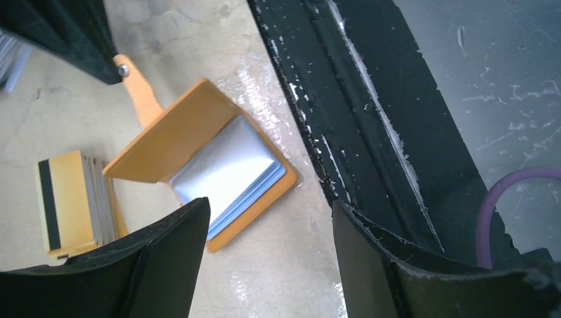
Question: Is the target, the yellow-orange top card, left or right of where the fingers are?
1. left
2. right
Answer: 1

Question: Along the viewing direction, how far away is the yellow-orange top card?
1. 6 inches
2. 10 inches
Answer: 2

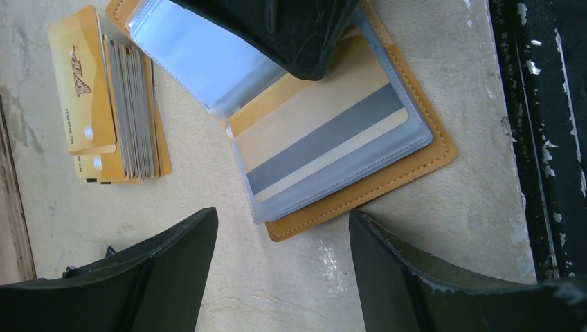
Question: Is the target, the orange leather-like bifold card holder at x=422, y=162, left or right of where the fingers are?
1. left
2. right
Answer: 2

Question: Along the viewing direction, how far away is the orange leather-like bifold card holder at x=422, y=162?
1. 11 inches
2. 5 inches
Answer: 2

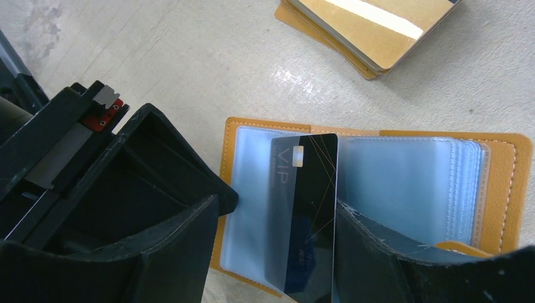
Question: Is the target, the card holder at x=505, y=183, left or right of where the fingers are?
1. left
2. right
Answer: 2

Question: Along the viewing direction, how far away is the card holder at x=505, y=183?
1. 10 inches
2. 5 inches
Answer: 2

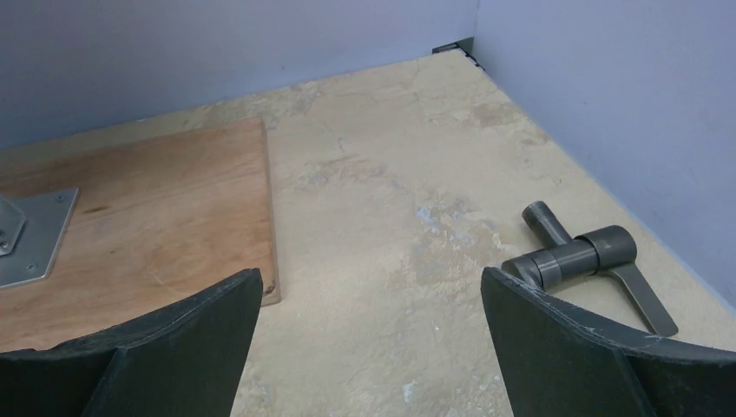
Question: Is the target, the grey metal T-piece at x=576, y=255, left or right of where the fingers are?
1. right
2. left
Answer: 1

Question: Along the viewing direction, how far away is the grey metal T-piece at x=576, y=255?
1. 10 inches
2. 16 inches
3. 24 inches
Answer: 1

